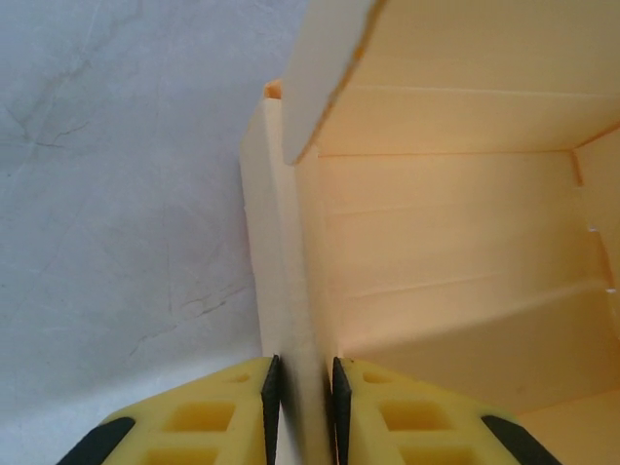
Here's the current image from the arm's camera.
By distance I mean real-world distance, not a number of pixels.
* **distance between the spot at x=406, y=404 and the spot at x=186, y=17:** 12.4 centimeters
* **lens-to-spot at x=212, y=399 distance:** 6.9 centimeters
* **closer to viewer the spot at x=544, y=307 vs the spot at x=406, y=404:** The spot at x=406, y=404
* **Euclidean distance the spot at x=431, y=419 to the spot at x=212, y=399:** 4.0 centimeters
* **nearest to cam (the spot at x=431, y=419|the spot at x=252, y=182):** The spot at x=431, y=419
* **more remote of the spot at x=186, y=17 and the spot at x=319, y=427:** The spot at x=186, y=17
